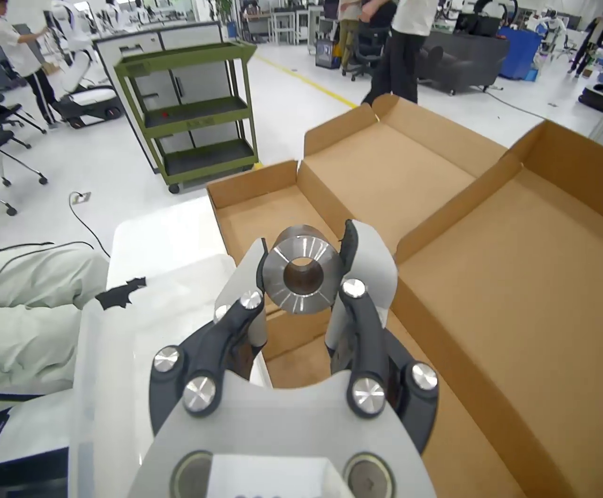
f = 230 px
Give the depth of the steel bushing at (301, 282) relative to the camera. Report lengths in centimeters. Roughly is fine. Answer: 11cm
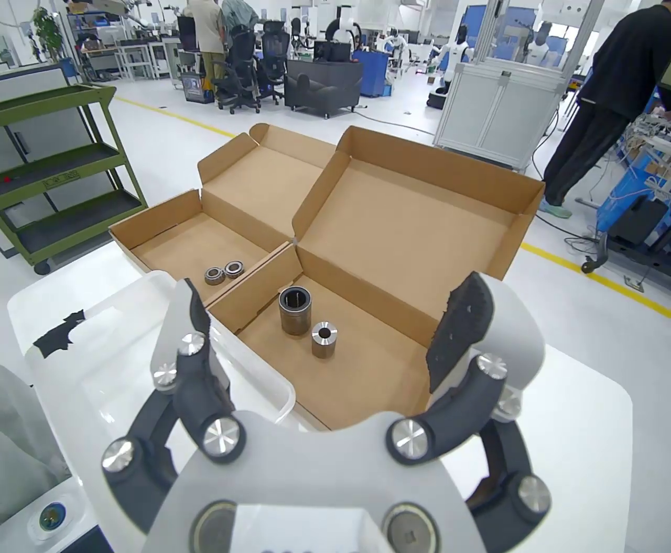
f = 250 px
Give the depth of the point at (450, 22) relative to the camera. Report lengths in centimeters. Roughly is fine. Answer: 413cm
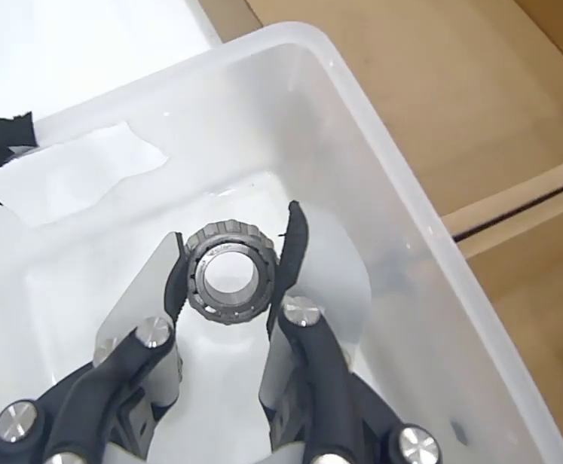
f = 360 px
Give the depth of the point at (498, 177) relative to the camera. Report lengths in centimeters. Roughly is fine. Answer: 23cm
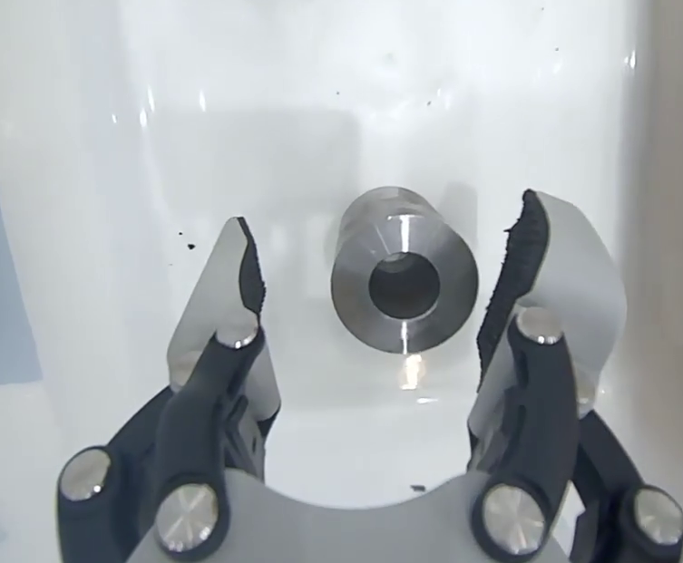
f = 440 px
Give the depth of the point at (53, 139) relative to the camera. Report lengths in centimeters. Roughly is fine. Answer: 15cm
